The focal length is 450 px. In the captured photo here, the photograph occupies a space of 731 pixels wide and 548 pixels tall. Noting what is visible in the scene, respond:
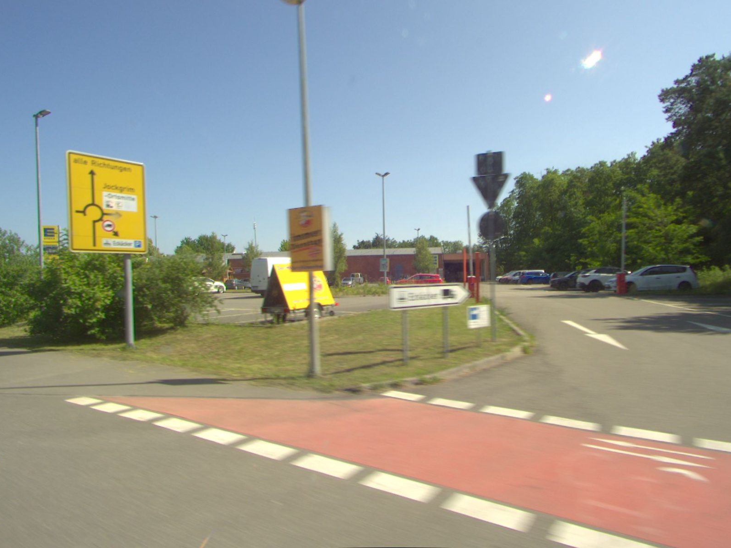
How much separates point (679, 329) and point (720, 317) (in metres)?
3.18

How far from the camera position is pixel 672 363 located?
739 centimetres

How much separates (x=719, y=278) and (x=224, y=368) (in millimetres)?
29560

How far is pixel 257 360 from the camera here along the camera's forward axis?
927 centimetres

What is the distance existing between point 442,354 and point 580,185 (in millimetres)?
68736

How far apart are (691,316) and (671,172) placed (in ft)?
57.5

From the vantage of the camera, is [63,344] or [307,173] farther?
[63,344]

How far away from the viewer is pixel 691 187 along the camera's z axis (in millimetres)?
24650

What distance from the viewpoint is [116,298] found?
13245 mm

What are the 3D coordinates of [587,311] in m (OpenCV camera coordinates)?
(7.76, 1.26, 15.21)

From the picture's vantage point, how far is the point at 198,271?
47.1 feet

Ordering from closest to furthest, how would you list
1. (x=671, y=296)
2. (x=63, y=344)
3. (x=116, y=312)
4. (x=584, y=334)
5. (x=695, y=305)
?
(x=584, y=334) < (x=63, y=344) < (x=116, y=312) < (x=695, y=305) < (x=671, y=296)

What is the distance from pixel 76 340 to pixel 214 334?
4.19 metres

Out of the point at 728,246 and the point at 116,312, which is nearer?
the point at 116,312

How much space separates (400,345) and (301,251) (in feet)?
11.4

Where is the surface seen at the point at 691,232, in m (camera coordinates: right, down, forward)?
(21.08, -2.58, 27.87)

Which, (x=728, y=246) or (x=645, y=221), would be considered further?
(x=645, y=221)

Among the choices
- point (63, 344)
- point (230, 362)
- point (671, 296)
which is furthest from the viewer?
point (671, 296)

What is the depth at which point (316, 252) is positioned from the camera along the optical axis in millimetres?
7217

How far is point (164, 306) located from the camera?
13.7 meters

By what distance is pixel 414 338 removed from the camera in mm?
10479

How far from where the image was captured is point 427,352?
28.7 feet

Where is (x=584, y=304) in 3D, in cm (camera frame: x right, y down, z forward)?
(886, 119, 1763)
